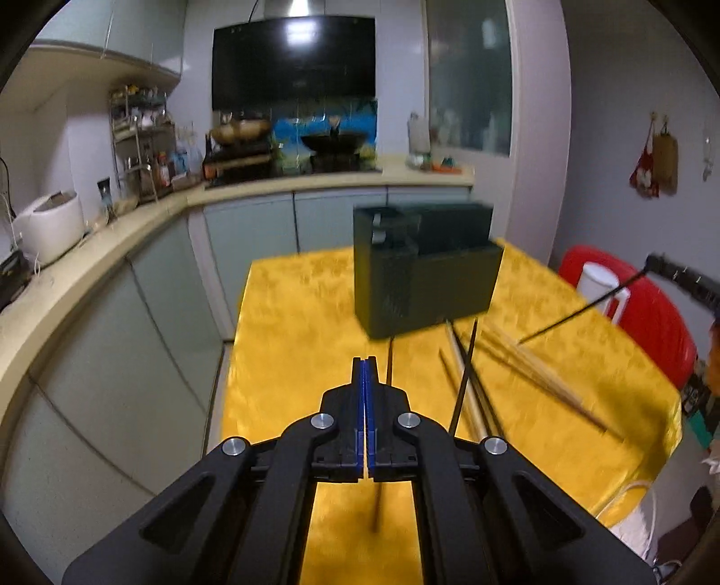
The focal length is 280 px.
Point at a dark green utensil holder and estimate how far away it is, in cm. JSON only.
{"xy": [423, 279], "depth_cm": 33.9}
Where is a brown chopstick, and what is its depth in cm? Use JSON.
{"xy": [389, 360], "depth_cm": 34.0}
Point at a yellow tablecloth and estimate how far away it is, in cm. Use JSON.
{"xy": [297, 342], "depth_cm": 37.1}
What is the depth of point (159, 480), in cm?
46.5
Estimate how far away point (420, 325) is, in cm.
38.2
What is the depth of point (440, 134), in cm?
128.1
